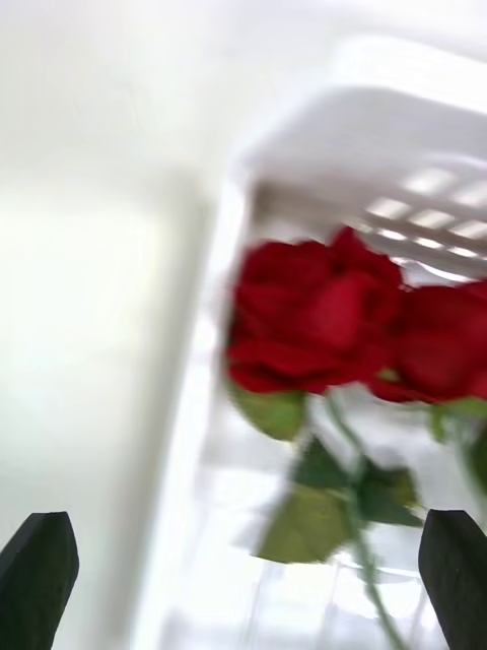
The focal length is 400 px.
what is distance of pixel (x=283, y=204) to the camera
Answer in mm.

Approximately 226 mm.

How far from pixel (x=261, y=327) is pixel (x=72, y=439) in mm?

Approximately 143 mm.

Is pixel (x=49, y=153) further back in the scene than pixel (x=261, y=327)? Write 1 for yes and 0 for no.

1

Report the depth value at pixel (x=38, y=118). Answer in mm.

Approximately 226 mm.

What depth would a depth sensor at the camera report for pixel (x=72, y=439) in mm?

Approximately 239 mm.

Could you tell me how far apart pixel (x=283, y=204) and pixel (x=38, y=118) really are in mm?

Approximately 149 mm.

